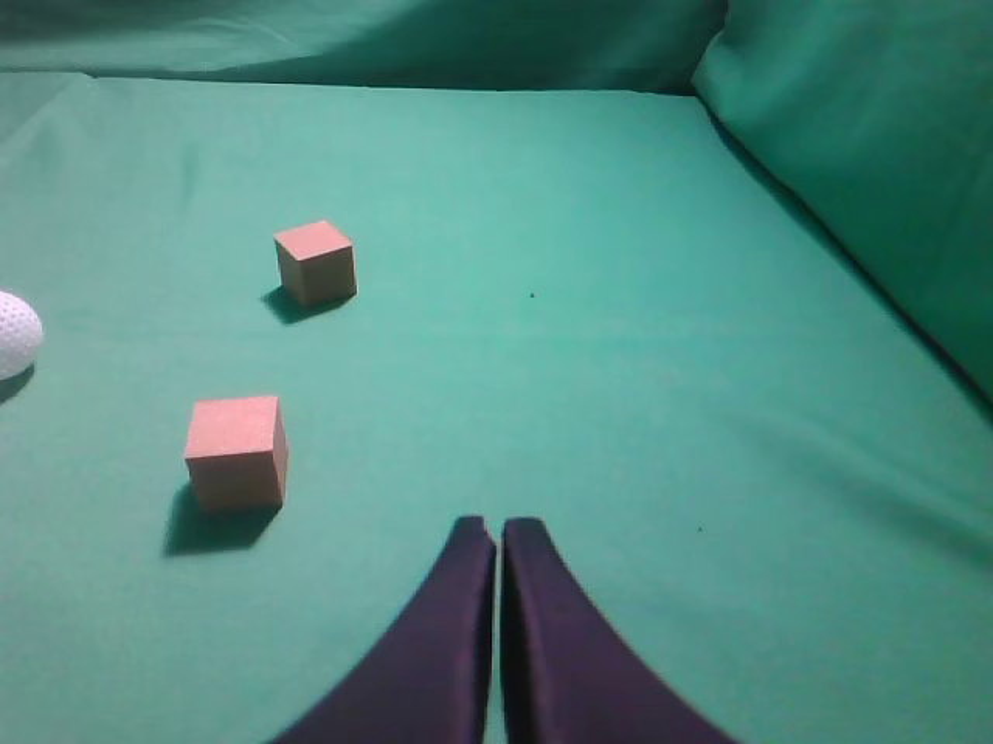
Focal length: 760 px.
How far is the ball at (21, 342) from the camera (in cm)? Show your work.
Actual size: about 3.2 cm
Opposite edges: (21, 299), (21, 372)
Apparent size = 372 - 299 = 73 px
Distance from the camera = focal length * actual size / apparent size = 760 * 3.2 / 73 = 33.3 cm
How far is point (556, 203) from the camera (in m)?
0.485
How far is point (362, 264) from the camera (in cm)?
42.0
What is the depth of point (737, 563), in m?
0.269
